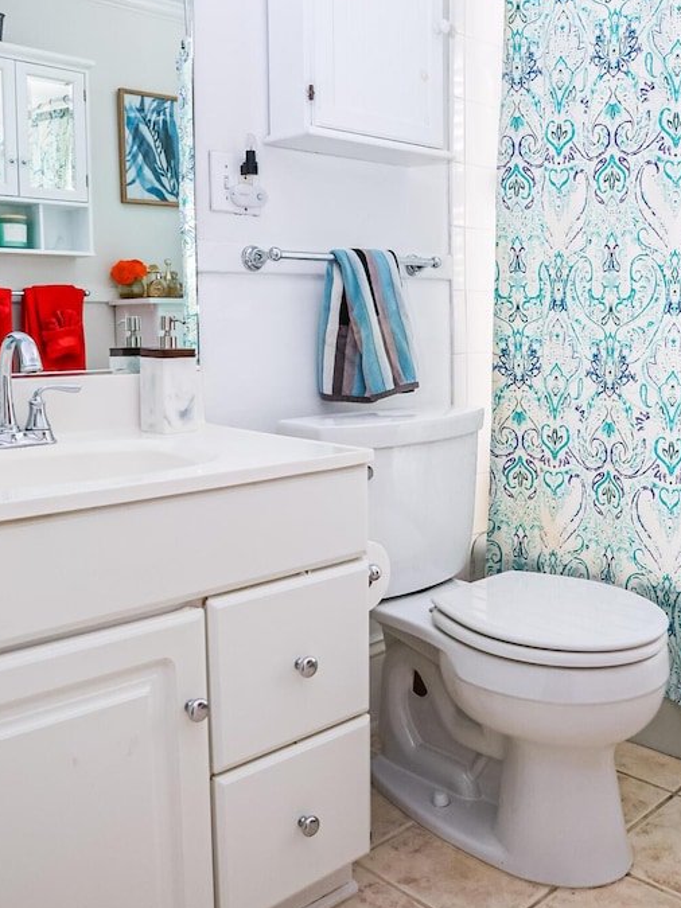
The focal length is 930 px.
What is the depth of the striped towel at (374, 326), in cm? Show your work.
Opposite edges: (368, 250), (367, 403)
Physical size ≈ 31.4 cm
Apparent size = √((368 - 367)² + (403 - 250)²) = 153 px
Distance = focal length × physical size / apparent size = 930 × 31.4 / 153 = 190.9 cm
